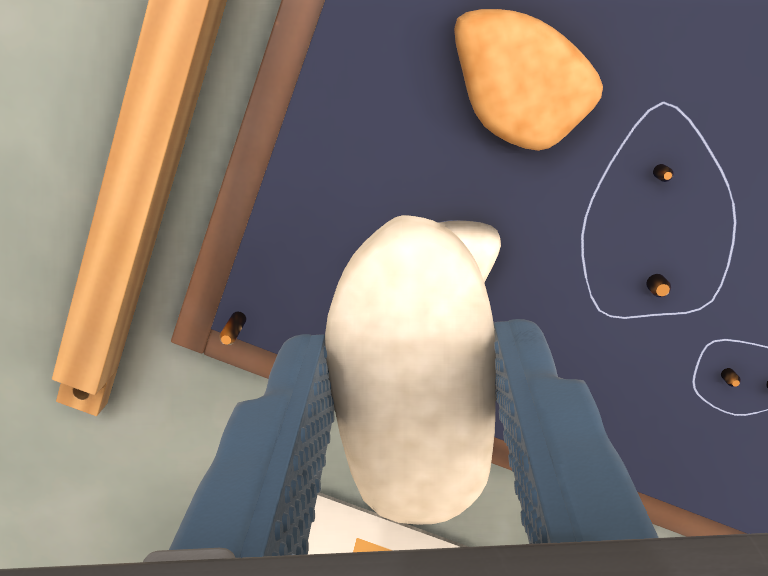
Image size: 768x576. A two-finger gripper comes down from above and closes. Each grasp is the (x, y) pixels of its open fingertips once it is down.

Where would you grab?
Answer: [[450, 141], [581, 1]]

